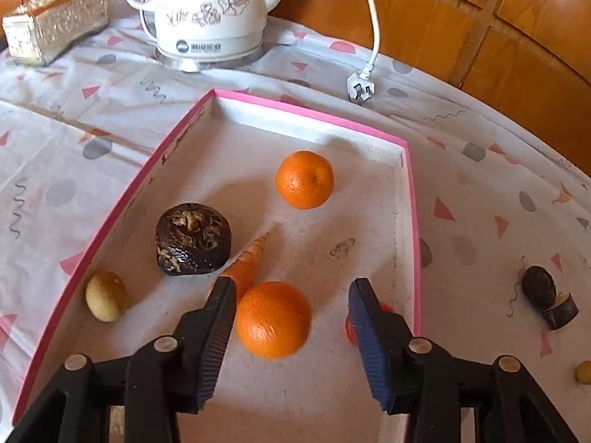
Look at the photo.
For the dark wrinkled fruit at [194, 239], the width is 0.044 meters.
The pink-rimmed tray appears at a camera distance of 0.206 meters.
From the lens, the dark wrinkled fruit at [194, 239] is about 0.168 meters away.
